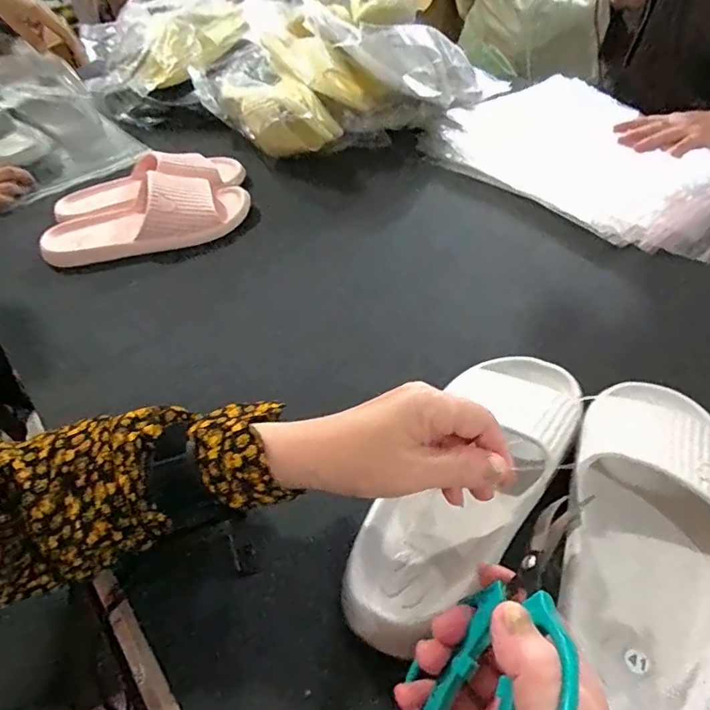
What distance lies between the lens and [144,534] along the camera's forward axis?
0.327 metres

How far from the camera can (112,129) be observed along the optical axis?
97.6 centimetres

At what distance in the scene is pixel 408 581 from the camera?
347 millimetres

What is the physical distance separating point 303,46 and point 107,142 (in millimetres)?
399

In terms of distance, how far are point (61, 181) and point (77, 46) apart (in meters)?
0.391

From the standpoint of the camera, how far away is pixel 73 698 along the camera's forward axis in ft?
1.581

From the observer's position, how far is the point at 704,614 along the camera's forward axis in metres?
0.317

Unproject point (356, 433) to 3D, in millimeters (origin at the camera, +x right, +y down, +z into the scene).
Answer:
(1, 43, 286)

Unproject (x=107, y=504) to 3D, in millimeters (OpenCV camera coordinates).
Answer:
(-149, 90, 316)

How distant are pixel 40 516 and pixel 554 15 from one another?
2409 mm

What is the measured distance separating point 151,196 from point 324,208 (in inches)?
8.78

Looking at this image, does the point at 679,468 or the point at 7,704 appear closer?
the point at 679,468

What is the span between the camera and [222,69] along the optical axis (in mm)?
906

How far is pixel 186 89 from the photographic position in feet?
3.039

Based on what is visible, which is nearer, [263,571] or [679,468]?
[679,468]

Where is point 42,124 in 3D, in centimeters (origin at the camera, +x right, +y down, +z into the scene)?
(-53.4, -39.5, 89.6)

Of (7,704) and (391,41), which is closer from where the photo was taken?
(7,704)

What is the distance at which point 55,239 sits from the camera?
67.1 cm

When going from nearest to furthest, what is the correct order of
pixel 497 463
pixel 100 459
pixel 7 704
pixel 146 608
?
pixel 497 463 → pixel 100 459 → pixel 146 608 → pixel 7 704

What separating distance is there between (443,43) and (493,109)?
13.2cm

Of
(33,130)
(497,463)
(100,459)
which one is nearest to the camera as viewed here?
(497,463)

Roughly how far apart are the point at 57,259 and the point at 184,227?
0.164 meters

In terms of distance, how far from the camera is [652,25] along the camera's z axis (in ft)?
3.211
